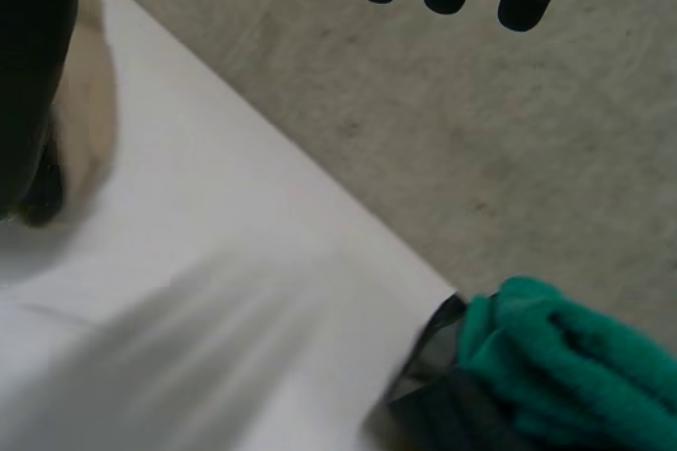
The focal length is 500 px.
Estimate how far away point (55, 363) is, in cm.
23.3
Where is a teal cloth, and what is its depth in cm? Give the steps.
Position in the image: (584, 381)
Edges: (554, 442), (619, 323)
Size in pixels = sqrt((619 - 554)^2 + (442 - 323)^2) = 136 px
Real size: about 6.7 cm
Distance from the camera = focal length * real size / size in pixels = 500 * 6.7 / 136 = 24.6 cm
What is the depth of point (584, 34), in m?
0.587
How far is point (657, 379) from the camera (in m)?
0.226
